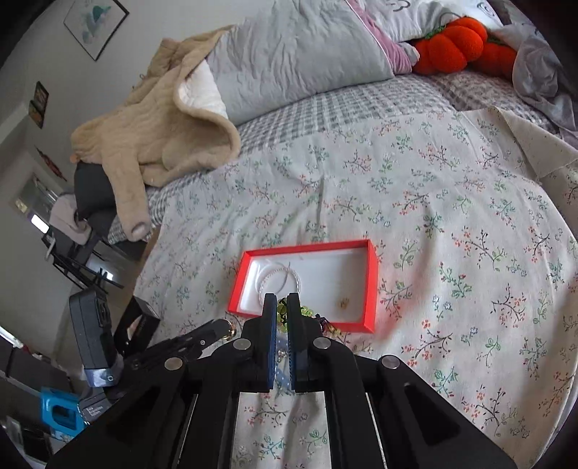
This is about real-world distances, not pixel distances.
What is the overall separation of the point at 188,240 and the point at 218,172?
194mm

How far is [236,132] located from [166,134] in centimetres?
54.5

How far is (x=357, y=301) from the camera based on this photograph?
21.6 cm

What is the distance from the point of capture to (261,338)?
0.086 meters

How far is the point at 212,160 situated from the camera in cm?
55.2

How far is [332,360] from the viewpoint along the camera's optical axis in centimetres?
6.8

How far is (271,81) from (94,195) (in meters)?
1.151

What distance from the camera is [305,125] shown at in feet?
1.592

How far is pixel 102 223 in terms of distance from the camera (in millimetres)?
1117

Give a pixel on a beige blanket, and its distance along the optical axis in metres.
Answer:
[155, 123], 0.809 metres

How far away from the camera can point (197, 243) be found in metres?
0.488

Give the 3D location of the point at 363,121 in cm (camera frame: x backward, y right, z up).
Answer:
(-39.2, 17.0, 25.8)

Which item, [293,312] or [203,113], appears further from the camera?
[203,113]

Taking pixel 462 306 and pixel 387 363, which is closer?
pixel 387 363

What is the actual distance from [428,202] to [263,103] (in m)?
0.621

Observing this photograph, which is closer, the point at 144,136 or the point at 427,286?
the point at 427,286

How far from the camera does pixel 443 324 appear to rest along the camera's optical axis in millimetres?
186

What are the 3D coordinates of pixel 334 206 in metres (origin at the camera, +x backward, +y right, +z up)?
(-0.356, 0.086, 0.062)
